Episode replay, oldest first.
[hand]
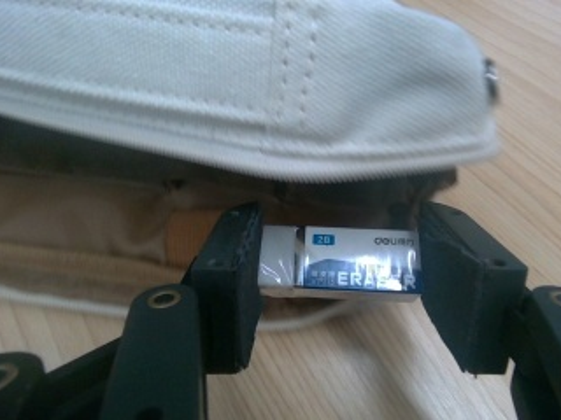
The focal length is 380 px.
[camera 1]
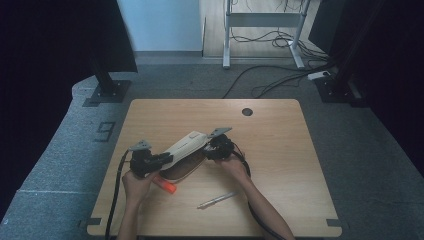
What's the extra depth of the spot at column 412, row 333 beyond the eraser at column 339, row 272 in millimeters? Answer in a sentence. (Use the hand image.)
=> It's 38 millimeters farther away.
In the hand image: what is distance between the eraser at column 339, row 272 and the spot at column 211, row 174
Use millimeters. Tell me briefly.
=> About 65 millimeters apart.
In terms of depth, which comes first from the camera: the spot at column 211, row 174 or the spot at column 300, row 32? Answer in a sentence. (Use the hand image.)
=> The spot at column 300, row 32 is closer.
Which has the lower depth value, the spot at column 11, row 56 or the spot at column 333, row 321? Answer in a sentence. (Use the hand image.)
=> Pretty sure it's the spot at column 11, row 56.
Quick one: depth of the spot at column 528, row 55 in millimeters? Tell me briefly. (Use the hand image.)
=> About 185 millimeters from the camera.
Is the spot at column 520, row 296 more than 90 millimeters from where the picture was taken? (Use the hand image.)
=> No
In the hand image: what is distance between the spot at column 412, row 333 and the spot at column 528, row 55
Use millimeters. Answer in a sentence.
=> I get 159 millimeters.
